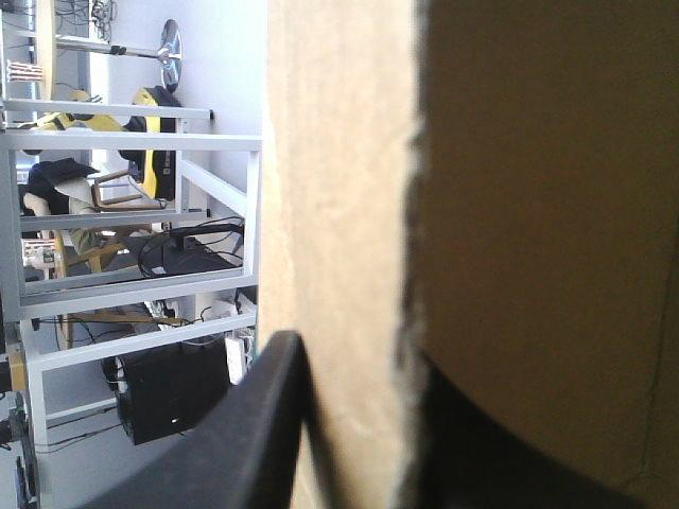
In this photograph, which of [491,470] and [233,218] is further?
[233,218]

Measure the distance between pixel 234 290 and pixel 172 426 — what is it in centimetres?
71.7

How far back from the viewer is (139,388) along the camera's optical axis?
2.38 meters

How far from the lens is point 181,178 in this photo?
361.7cm

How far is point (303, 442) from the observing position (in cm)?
10.2

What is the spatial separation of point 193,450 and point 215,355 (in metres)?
2.67

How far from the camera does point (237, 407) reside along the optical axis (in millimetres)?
84

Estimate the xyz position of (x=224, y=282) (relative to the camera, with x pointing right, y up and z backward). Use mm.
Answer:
(-529, -259, -2497)

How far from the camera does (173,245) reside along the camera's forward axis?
2.89m

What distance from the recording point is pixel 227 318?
2513 millimetres

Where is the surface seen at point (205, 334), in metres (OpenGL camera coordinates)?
(-0.598, -0.489, -2.416)

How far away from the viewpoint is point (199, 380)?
100.90 inches

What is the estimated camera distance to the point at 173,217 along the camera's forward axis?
3448mm

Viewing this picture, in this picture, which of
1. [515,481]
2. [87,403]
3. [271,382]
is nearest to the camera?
[515,481]

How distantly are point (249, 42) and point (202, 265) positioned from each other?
1.29 meters

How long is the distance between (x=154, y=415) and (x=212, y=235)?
105.7cm

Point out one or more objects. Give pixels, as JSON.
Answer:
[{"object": "box", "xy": [340, 212]}]

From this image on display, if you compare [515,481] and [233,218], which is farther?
[233,218]
